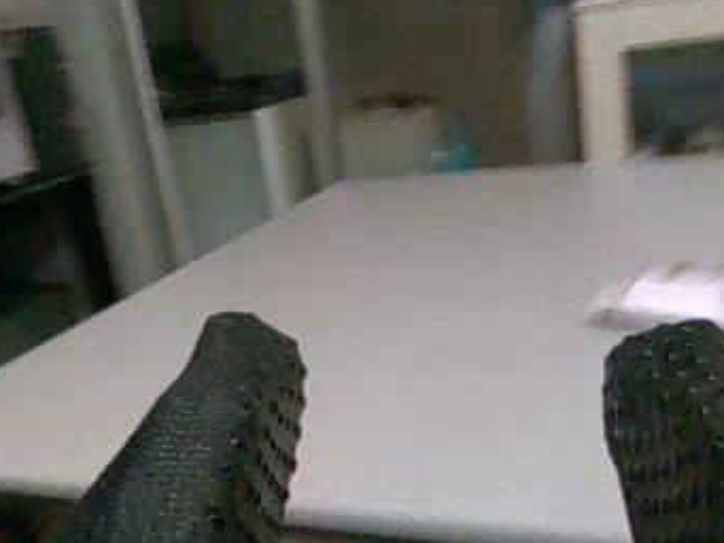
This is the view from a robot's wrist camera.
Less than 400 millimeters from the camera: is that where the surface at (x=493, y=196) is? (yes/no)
no
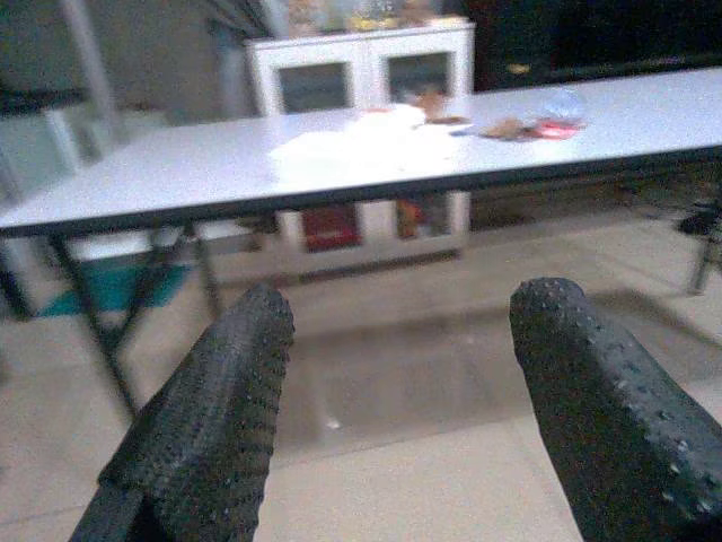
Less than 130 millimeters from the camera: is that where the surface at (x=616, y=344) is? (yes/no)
yes
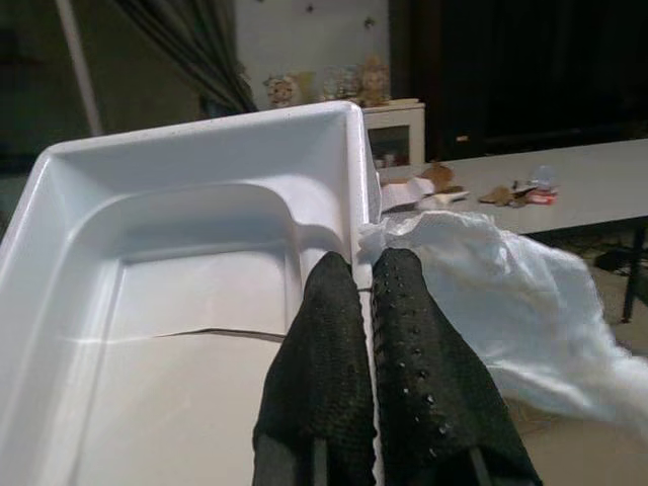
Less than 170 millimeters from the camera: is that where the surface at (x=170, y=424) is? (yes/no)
yes
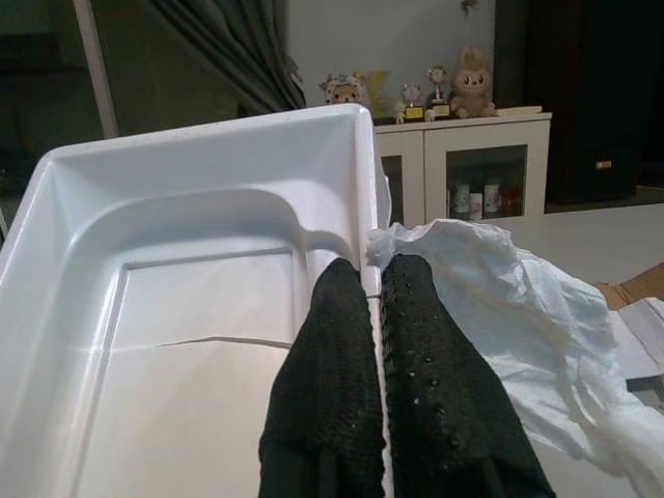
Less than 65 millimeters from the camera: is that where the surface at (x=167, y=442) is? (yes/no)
no
